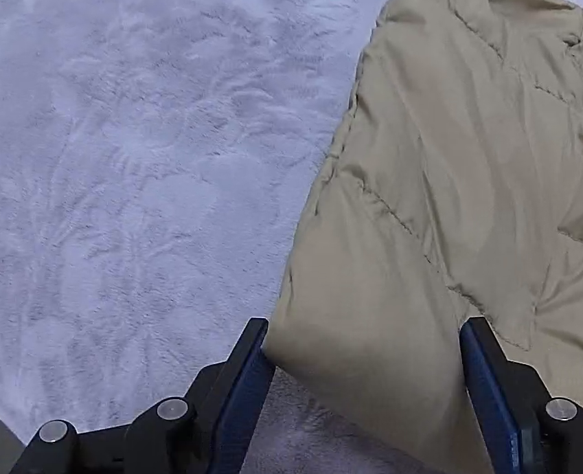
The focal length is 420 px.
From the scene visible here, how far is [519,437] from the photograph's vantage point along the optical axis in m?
0.067

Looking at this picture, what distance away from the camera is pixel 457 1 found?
0.182 m

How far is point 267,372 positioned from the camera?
11.4 centimetres

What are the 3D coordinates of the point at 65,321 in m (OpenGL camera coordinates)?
(-0.114, -0.042, -0.188)

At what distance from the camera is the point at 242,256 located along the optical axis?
204 millimetres

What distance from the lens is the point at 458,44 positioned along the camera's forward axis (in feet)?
0.552

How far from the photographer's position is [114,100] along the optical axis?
0.736 feet

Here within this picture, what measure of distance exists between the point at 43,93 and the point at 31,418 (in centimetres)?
18.6

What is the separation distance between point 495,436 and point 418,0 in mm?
186

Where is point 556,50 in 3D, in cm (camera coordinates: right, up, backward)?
(14.3, 10.4, -18.4)

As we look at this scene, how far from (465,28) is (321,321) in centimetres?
16.1

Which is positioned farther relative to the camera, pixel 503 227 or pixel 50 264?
pixel 50 264

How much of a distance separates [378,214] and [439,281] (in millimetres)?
32

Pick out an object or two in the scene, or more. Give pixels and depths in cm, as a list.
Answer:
- folded jacket (570, 196): 16.5 cm

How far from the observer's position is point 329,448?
17.3 cm

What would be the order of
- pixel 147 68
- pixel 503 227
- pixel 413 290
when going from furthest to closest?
pixel 147 68, pixel 503 227, pixel 413 290

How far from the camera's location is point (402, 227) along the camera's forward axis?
0.441 feet

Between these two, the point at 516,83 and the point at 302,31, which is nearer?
the point at 516,83
